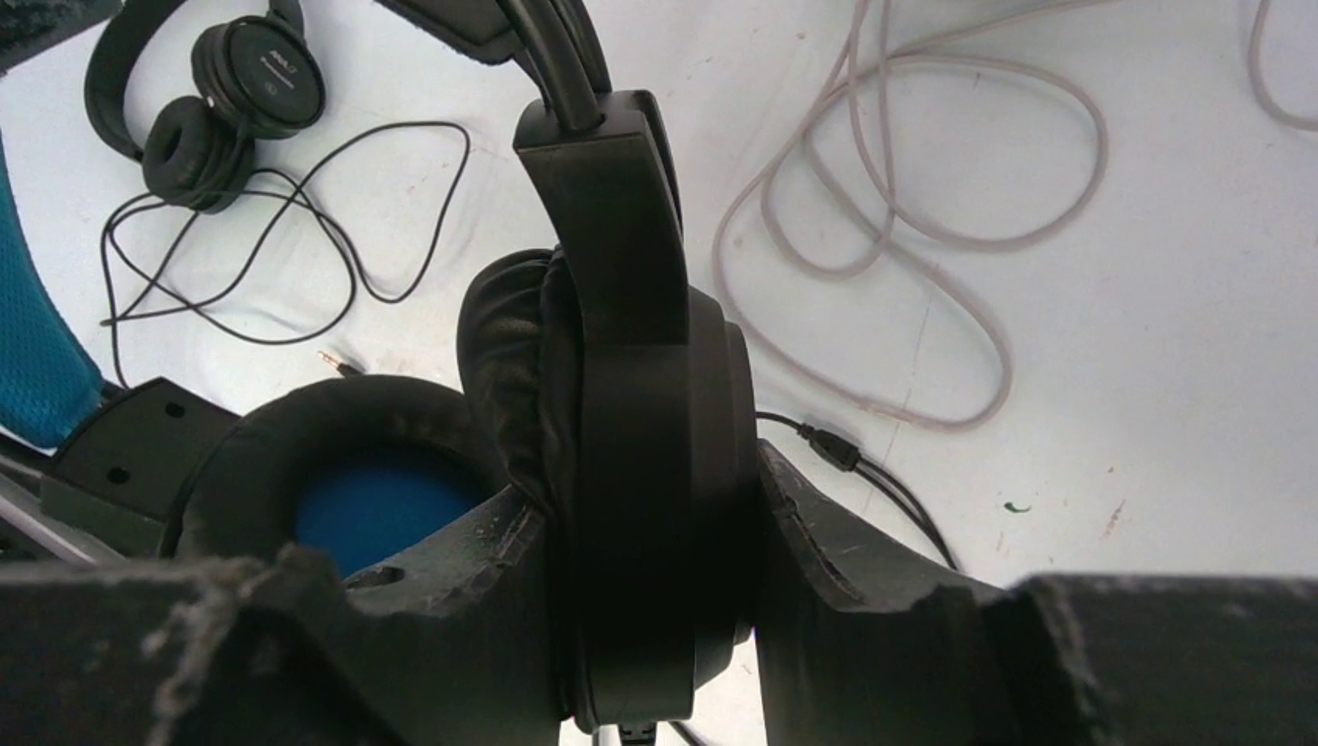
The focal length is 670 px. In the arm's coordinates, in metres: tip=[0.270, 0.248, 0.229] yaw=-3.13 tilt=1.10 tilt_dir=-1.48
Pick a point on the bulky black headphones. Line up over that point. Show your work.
Bulky black headphones: at (258, 78)
Spot straight below the gripper: (661, 454)
Offset right in the picture ≈ -0.271 m
Offset up in the picture ≈ 0.243 m
Picture right, in the arm's axes = (cos(yaw), sin(yaw)) = (cos(-3.13), sin(-3.13)) = (-1.000, -0.012)
Picture up, in the arm's axes = (-sin(yaw), cos(yaw)) = (0.012, -1.000)
Move = offset right × picture right + offset up × picture up = -0.271 × (-1.000, -0.012) + 0.243 × (0.012, -1.000) = (0.274, -0.240) m
New position = tip + move = (0.270, 0.248) + (0.274, -0.240) = (0.544, 0.008) m
Distance to move = √(0.274² + (-0.240)²) = 0.364 m
Lined up already (within 0.02 m)? 0.364 ≥ 0.02, so no
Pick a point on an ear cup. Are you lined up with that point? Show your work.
Ear cup: at (199, 159)
Spot straight below the gripper: (661, 454)
Offset right in the picture ≈ -0.309 m
Offset up in the picture ≈ 0.198 m
Picture right, in the arm's axes = (cos(yaw), sin(yaw)) = (cos(-3.13), sin(-3.13)) = (-1.000, -0.012)
Picture up, in the arm's axes = (-sin(yaw), cos(yaw)) = (0.012, -1.000)
Move = offset right × picture right + offset up × picture up = -0.309 × (-1.000, -0.012) + 0.198 × (0.012, -1.000) = (0.311, -0.194) m
New position = tip + move = (0.270, 0.248) + (0.311, -0.194) = (0.581, 0.054) m
Distance to move = √(0.311² + (-0.194)²) = 0.367 m
Lined up (within 0.02 m)? 0.367 ≥ 0.02, so no
